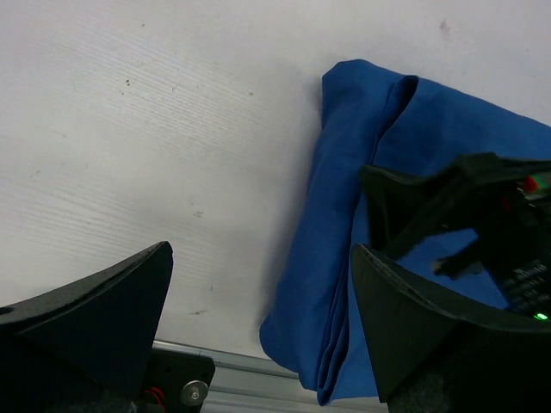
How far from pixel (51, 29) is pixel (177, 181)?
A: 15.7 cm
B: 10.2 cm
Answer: A
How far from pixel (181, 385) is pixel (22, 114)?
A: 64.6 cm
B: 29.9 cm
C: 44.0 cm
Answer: B
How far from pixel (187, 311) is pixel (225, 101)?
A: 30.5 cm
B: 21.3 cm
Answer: B
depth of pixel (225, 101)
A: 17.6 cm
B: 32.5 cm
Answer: B
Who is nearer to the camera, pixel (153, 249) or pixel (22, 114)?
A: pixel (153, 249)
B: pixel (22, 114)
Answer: A
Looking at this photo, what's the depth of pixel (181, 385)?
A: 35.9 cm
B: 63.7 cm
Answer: A
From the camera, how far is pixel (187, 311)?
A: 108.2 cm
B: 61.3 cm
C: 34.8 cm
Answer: C
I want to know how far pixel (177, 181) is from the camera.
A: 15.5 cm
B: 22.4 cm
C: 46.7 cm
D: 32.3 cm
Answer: D
